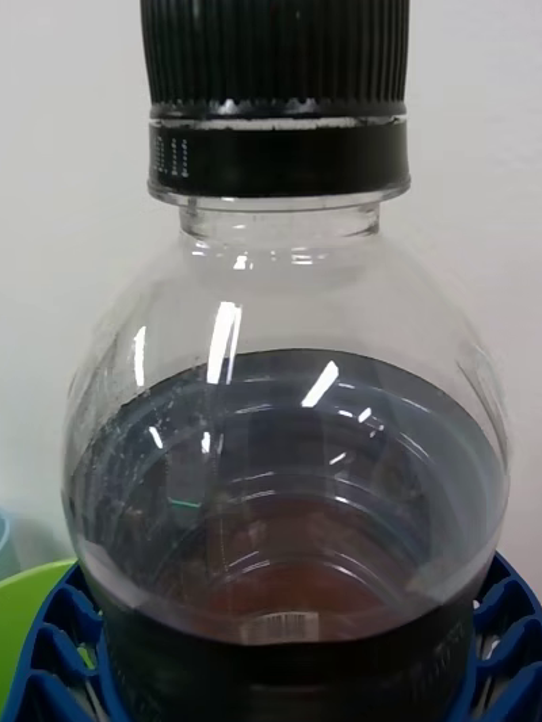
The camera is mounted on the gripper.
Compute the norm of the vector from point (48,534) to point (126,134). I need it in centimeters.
31.6 centimetres.
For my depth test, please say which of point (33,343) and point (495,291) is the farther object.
Point (33,343).
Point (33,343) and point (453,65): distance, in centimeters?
30.1 centimetres.
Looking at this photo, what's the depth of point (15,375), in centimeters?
38.2 centimetres.
